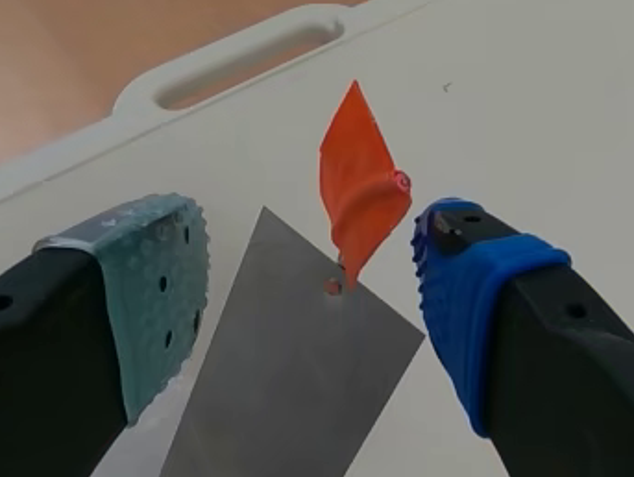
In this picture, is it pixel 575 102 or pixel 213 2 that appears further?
pixel 213 2

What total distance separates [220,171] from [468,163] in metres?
0.111

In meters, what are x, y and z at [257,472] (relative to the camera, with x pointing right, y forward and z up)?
(-0.014, 0.174, -0.055)

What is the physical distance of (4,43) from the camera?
2.268ft

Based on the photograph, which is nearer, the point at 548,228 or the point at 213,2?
the point at 548,228

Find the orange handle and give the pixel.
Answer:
(359,193)

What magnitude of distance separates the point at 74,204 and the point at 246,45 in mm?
125

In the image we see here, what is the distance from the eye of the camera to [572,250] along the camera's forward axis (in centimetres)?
30.2

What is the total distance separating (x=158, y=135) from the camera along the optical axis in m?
0.333

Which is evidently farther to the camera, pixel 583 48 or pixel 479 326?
pixel 583 48

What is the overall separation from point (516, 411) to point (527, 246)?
1.9 cm

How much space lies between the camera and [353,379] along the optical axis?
0.494 ft

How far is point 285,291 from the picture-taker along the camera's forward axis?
15.4 cm

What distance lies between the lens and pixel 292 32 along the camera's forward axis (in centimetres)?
38.1

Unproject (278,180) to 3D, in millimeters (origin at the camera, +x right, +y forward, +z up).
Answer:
(-17, 321, 26)

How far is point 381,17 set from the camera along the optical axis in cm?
37.4

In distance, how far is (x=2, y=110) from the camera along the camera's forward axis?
651 mm

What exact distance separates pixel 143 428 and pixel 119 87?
45.9cm
